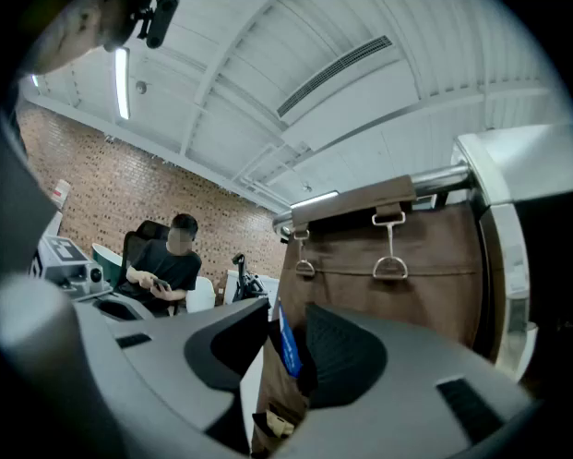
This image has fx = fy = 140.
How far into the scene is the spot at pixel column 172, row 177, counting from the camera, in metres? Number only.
2.1
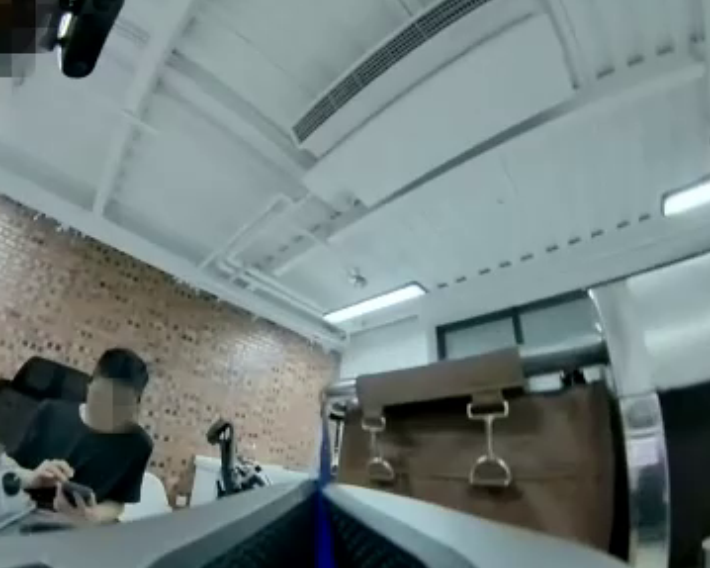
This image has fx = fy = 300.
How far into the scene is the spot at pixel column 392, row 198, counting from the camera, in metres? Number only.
2.3
